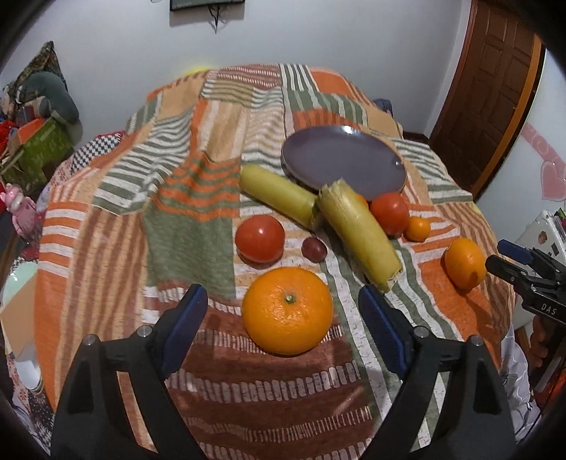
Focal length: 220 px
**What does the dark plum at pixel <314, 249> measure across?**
26 millimeters

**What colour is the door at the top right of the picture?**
Dark brown

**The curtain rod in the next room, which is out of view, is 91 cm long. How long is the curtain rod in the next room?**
91 cm

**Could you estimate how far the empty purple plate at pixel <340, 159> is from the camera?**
323 millimeters

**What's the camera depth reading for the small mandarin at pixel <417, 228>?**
218 millimeters

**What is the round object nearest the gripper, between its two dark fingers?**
It is a large orange with a small green spot on top.

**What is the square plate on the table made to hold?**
The plate on the table is round, not square, and it is empty.

